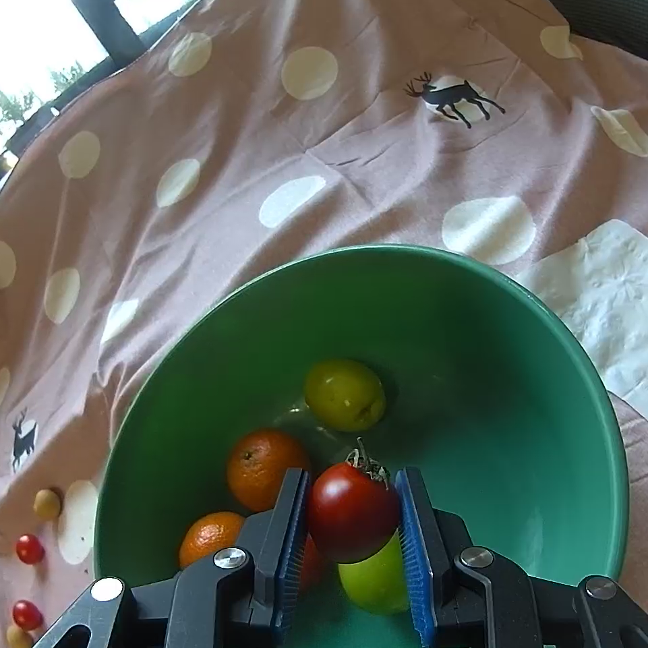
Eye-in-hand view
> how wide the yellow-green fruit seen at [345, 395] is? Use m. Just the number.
0.040
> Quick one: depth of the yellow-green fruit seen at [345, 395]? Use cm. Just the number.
19.3
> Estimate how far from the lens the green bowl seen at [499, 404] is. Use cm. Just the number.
17.0
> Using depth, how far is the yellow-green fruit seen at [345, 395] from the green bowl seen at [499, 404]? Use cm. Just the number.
7.0
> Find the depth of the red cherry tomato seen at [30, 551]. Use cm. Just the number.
25.1
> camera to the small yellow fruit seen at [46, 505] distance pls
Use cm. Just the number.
26.5
